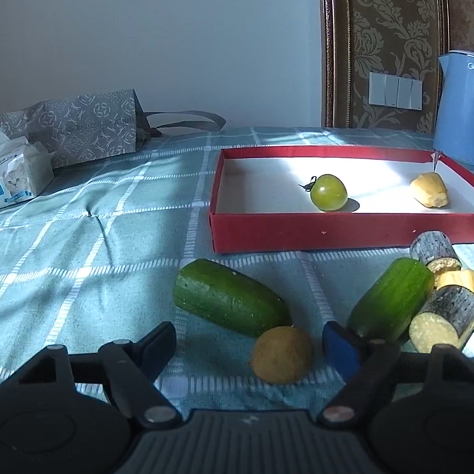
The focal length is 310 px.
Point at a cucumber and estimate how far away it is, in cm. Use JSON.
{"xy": [208, 289], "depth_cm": 16.9}
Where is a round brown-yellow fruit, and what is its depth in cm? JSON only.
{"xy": [283, 354], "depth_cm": 13.4}
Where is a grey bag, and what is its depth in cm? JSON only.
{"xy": [81, 128], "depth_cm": 45.5}
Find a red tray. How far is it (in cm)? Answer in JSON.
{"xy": [262, 180], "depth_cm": 35.1}
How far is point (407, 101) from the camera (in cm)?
68.6
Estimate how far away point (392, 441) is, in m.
0.048
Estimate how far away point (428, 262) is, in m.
0.183
